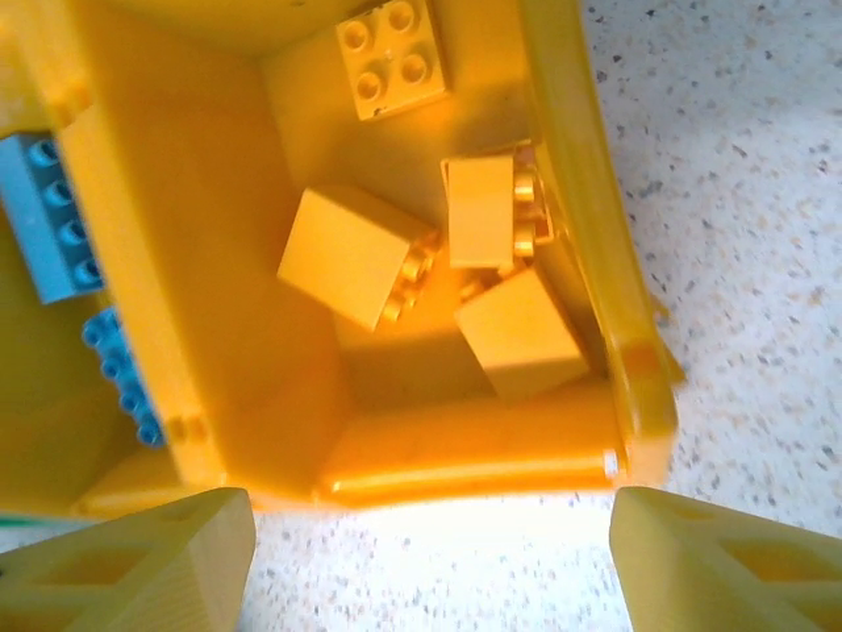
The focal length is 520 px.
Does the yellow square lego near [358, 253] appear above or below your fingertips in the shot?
Above.
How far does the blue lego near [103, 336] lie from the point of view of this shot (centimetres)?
Around 21.8cm.
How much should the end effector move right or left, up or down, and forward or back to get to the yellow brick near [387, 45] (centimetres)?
Left: 1.3cm, then up: 7.9cm, then forward: 12.0cm.
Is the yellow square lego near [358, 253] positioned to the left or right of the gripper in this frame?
Left.
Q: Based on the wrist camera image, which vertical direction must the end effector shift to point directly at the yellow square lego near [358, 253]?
Up.
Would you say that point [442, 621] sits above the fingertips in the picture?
No.
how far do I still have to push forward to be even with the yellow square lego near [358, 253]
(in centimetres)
Around 8.5cm.
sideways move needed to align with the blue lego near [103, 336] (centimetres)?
Left: 13.8cm.
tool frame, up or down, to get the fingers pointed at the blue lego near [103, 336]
Down.
